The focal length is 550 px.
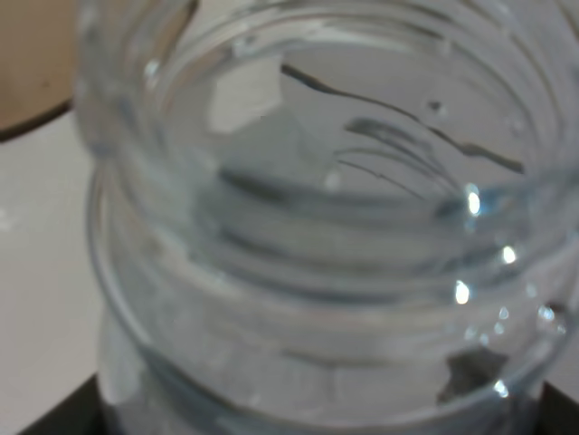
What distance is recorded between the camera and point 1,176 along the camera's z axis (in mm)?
229
